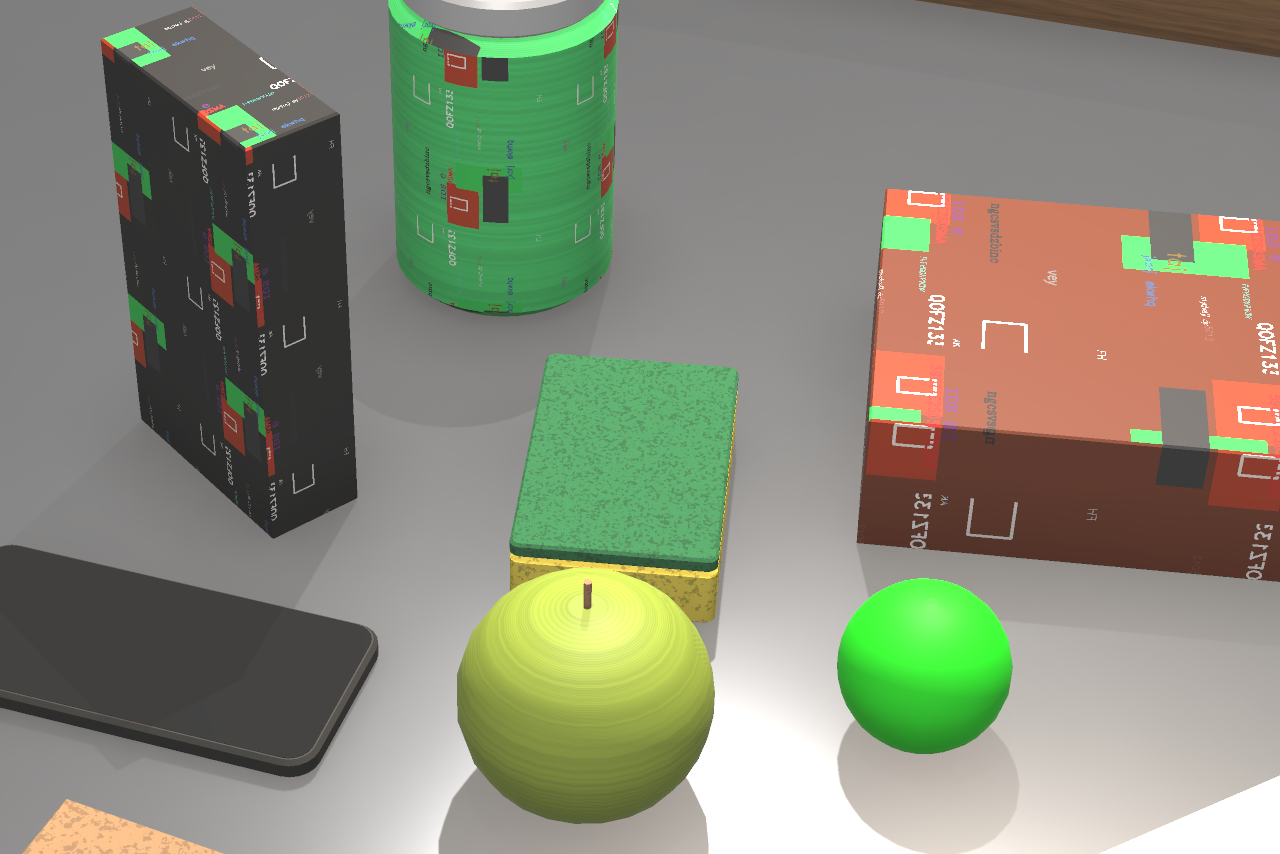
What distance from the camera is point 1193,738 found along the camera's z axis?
924 mm

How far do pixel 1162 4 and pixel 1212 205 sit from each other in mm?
138

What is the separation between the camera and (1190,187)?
1184 mm

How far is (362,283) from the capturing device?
3.651 feet

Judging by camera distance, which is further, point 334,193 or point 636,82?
point 636,82

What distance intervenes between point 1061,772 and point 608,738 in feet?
0.539

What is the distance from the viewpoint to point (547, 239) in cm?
107.3

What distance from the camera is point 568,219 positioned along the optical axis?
107.3cm

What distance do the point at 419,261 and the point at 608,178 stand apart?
8.1cm

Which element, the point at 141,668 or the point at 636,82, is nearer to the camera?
the point at 141,668

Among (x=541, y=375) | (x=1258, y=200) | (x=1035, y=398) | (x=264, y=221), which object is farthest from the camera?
(x=1258, y=200)

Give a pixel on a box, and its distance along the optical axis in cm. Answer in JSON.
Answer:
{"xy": [235, 266], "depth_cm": 92.5}

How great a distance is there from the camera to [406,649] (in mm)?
947

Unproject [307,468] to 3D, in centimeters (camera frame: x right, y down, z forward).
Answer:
(-11.7, 1.5, 98.2)

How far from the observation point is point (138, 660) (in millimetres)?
927

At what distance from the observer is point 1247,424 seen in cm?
96.4

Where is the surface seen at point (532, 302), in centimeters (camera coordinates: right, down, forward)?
(-4.2, -4.9, 108.9)

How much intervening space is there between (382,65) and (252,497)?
0.317 metres
